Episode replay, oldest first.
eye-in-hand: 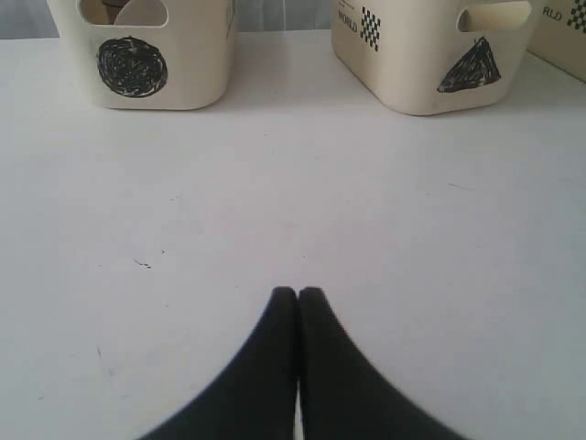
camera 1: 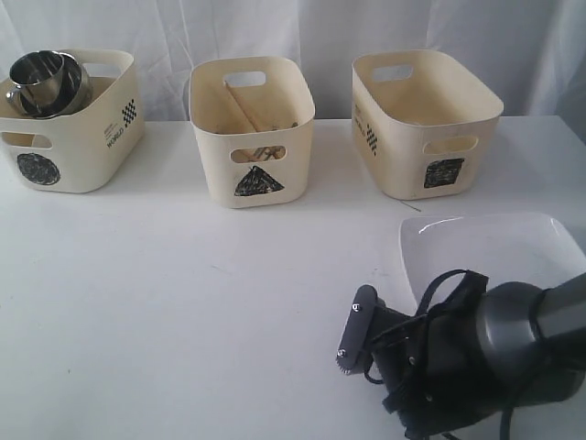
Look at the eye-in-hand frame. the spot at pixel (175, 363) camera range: 0.248 m
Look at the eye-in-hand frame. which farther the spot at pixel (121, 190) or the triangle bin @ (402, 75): The triangle bin @ (402, 75)
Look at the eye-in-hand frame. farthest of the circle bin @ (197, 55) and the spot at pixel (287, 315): The circle bin @ (197, 55)
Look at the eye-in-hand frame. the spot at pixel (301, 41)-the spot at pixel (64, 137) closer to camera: The spot at pixel (64, 137)
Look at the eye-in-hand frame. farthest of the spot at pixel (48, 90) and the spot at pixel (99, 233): The spot at pixel (48, 90)
